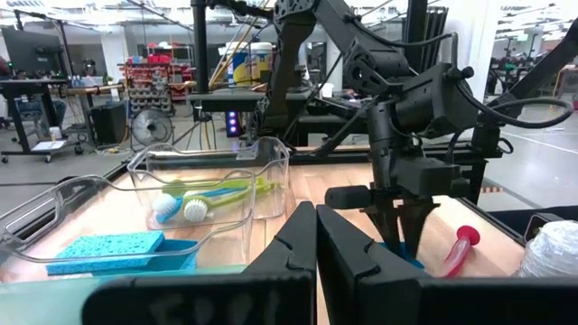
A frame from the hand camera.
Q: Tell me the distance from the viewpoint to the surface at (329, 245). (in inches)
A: Approximately 3.2 in
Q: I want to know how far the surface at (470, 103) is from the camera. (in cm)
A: Approximately 30.5 cm
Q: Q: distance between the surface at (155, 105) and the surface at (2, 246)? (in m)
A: Approximately 3.609 m
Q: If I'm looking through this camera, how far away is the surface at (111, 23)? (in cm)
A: Approximately 383.6 cm
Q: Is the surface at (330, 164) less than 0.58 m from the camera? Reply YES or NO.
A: NO
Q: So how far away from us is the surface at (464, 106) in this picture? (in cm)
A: Approximately 30.2 cm
